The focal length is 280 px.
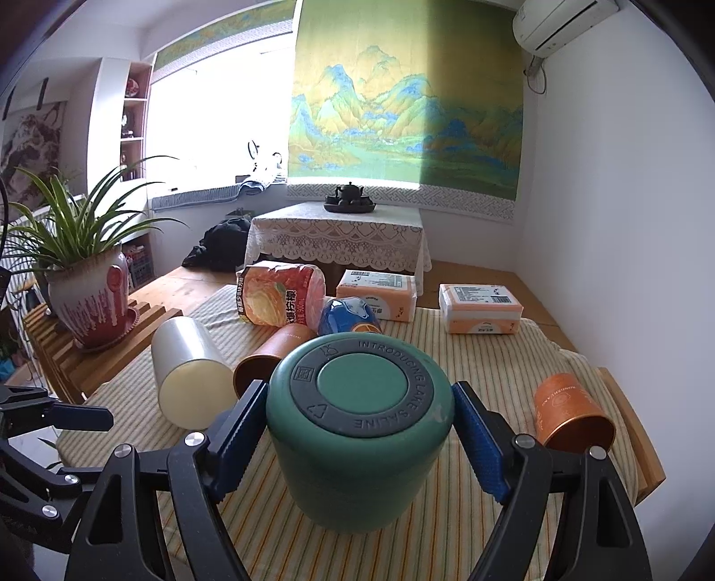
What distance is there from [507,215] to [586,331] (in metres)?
0.96

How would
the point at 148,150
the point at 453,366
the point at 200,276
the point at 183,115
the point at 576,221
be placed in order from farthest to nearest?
the point at 183,115 → the point at 148,150 → the point at 200,276 → the point at 576,221 → the point at 453,366

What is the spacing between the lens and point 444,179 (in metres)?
1.48

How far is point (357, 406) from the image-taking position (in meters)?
0.09

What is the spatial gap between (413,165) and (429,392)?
1672 mm

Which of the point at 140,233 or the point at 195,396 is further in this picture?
the point at 140,233

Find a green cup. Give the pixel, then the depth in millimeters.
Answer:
(358, 429), 84 millimeters

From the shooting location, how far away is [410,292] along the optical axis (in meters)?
0.38

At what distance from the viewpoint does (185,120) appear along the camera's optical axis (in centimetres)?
204.7

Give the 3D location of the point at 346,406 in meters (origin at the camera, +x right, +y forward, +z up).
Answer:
(-0.004, 0.092, -0.034)

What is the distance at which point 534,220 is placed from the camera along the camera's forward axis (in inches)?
52.88

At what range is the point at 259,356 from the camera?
198 millimetres

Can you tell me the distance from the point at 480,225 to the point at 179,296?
1737 millimetres

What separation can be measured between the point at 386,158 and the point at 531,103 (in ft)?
3.48

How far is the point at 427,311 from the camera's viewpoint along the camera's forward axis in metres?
0.43

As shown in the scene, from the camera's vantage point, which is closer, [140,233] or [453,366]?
[453,366]

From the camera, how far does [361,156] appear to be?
1503 mm

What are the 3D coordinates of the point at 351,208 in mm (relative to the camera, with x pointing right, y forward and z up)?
(-30, 1189, 456)
